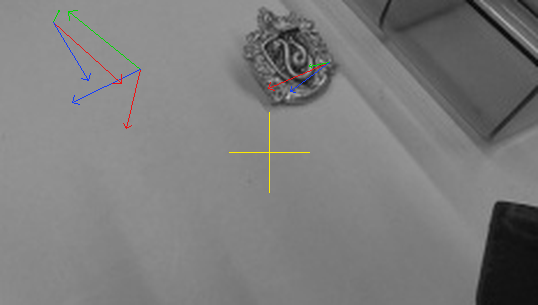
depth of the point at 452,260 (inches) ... 7
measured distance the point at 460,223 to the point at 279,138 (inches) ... 3
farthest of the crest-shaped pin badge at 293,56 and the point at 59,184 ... crest-shaped pin badge at 293,56
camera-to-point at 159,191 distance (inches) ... 7
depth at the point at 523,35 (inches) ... 9
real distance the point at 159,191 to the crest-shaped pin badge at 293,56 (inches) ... 3
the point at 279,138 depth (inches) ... 7
